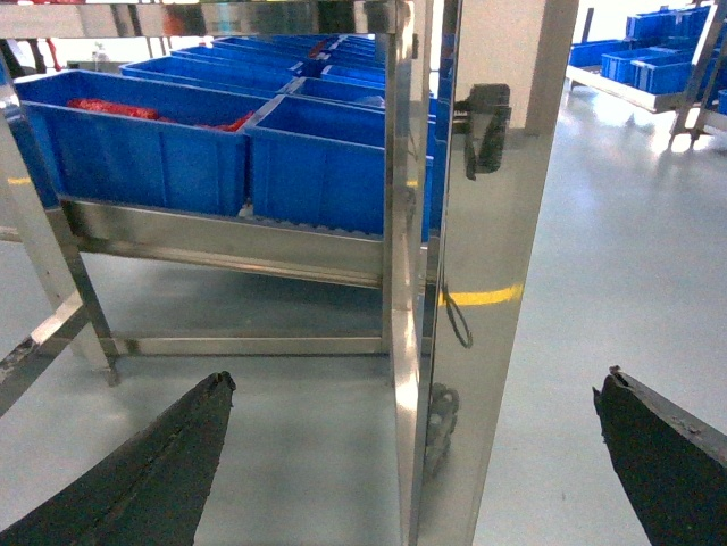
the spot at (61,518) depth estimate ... 6.3cm
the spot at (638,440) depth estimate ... 8.5cm
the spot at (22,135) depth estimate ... 67.0cm
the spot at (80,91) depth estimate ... 106.0cm
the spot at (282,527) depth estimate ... 68.2cm
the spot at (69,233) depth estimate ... 77.7cm
